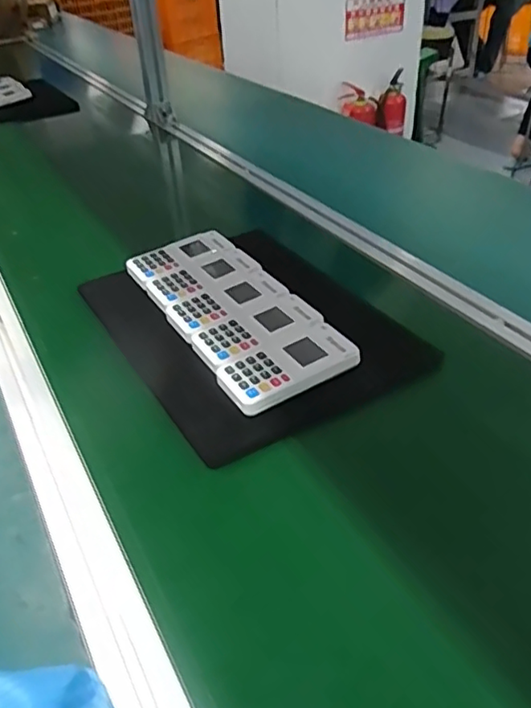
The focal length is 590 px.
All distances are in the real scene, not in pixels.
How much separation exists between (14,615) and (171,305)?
335 millimetres

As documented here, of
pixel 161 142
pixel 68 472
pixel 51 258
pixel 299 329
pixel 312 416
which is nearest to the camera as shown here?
pixel 312 416

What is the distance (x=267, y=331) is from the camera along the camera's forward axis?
1.859 ft

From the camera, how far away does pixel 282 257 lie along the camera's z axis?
2.431 ft

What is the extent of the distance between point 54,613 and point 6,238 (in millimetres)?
1327

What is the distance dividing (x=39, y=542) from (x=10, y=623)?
59 millimetres

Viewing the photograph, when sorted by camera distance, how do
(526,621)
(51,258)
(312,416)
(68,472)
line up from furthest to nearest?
(51,258) > (526,621) > (68,472) > (312,416)

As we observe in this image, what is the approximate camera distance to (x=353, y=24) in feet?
6.792

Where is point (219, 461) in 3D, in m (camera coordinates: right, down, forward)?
(-0.038, 0.089, 0.481)

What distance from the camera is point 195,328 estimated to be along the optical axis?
22.87 inches

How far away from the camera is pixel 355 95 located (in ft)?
7.317

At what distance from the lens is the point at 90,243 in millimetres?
1554

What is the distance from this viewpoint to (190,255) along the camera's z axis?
700 millimetres

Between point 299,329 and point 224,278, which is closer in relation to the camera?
point 299,329

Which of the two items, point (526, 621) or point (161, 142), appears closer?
point (526, 621)

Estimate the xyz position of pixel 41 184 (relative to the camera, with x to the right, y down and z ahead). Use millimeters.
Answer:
(-549, -414, 1457)

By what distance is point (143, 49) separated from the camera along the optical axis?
107.8cm

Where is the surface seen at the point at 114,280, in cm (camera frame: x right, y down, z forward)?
(-17.8, -8.7, 69.7)

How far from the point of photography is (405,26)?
6.855 feet

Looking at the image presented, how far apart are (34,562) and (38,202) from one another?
125.8 cm

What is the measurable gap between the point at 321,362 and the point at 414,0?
1.966 metres

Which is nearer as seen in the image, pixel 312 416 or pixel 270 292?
pixel 312 416

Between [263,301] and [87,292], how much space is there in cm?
23.3
